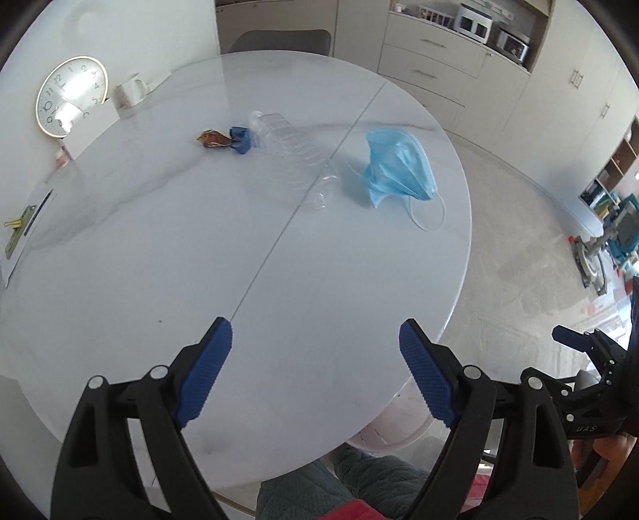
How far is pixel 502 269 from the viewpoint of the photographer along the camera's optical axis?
1.173m

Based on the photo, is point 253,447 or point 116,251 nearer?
point 253,447

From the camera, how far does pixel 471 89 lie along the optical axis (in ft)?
4.258

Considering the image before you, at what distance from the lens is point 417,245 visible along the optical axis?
0.299 meters

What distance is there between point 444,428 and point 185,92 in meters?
1.570

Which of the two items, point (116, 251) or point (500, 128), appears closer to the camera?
point (116, 251)

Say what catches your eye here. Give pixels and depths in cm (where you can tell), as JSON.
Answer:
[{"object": "clear plastic bottle", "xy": [295, 160]}, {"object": "white table", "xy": [159, 260], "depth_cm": 27.2}, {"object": "crumpled blue face mask", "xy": [399, 168], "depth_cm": 27.1}]

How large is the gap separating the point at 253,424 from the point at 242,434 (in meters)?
0.017

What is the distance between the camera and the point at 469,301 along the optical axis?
42.19 inches

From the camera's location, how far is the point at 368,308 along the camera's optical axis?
0.259 m

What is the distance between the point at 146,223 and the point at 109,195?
0.147 meters

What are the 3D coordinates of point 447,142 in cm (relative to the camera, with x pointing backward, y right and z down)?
(-42.5, 28.3, -25.2)

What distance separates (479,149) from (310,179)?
2.242 meters

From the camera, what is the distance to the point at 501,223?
52.53 inches

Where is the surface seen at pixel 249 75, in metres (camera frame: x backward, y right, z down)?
(-0.549, -0.190, -0.541)

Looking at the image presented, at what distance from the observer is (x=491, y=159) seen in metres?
1.682

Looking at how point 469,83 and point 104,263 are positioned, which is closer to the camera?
point 104,263

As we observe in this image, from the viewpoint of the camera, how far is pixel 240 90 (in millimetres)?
492
